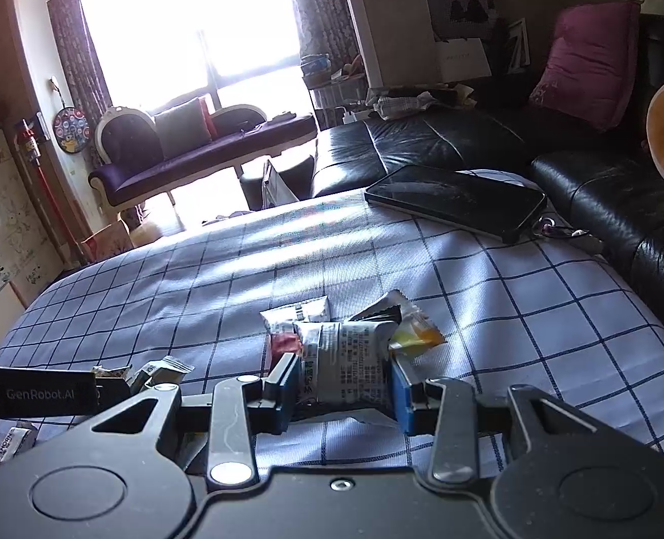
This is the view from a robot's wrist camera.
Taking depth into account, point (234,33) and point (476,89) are 1846 millimeters apart.
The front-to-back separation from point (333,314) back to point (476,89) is 1449 millimeters.
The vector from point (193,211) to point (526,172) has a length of 2374 millimeters.
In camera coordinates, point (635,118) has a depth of 1043 millimeters.
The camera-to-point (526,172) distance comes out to 1067 millimeters.
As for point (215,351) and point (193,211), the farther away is point (193,211).
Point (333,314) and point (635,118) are 1566 millimeters apart.
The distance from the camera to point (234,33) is 2396 millimeters.
